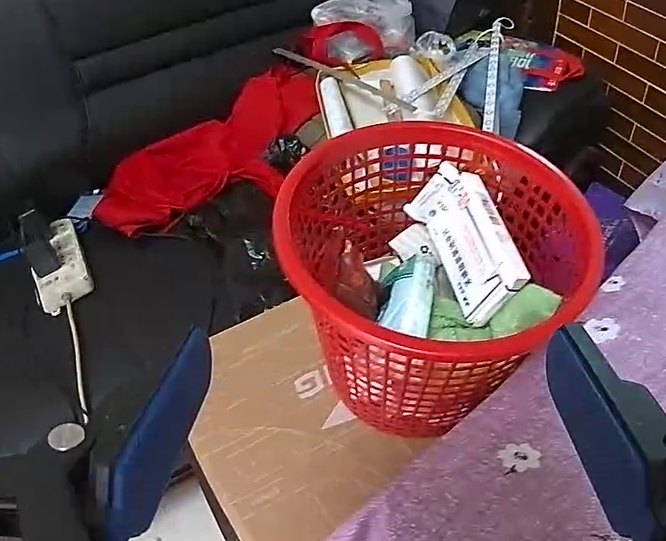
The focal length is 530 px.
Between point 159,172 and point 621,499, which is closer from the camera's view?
point 621,499

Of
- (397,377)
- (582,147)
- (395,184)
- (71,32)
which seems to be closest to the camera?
(397,377)

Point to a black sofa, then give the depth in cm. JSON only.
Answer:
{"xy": [32, 83], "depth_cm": 81.6}

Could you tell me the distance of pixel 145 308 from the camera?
74.0cm

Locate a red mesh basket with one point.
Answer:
(436, 254)

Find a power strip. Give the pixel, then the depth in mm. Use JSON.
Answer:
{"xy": [60, 273], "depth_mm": 740}

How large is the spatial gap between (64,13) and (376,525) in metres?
0.984

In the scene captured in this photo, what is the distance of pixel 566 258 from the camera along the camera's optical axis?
0.327 meters

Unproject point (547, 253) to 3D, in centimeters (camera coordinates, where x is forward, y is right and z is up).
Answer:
(35.5, 15.3, 0.9)

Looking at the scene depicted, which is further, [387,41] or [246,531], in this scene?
[387,41]

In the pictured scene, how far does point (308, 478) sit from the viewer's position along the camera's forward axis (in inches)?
15.32

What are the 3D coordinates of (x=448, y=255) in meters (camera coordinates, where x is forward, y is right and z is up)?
(0.374, 0.083, 0.010)

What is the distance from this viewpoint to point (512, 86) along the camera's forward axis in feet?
3.118

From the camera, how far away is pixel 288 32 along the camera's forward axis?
1063 mm

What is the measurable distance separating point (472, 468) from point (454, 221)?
7.62 inches

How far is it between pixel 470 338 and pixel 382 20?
2.786 feet

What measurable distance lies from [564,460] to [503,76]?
3.001 ft

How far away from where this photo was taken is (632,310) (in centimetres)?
29.6

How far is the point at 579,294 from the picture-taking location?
10.71 inches

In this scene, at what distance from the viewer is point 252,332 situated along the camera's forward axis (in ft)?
1.557
